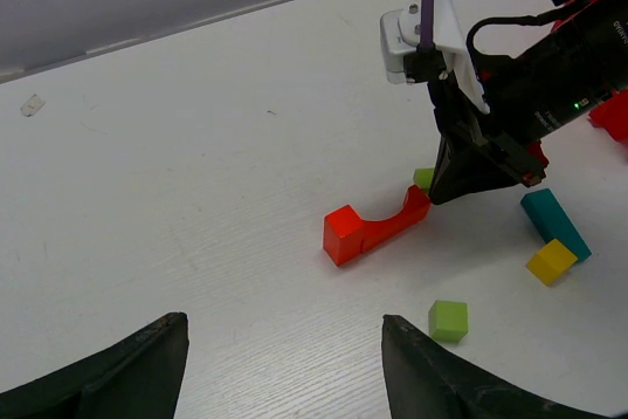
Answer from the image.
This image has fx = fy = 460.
Using only one horizontal arrow key, which one, right or left, walks a crosshair from the block at <449, 315> onto the yellow cube at <550, 262>?
(A) right (B) left
=> A
If the two objects switched spots, which would shift left in the camera's view, the block at <449, 315> or the yellow cube at <550, 262>?
(A) the yellow cube (B) the block
=> A
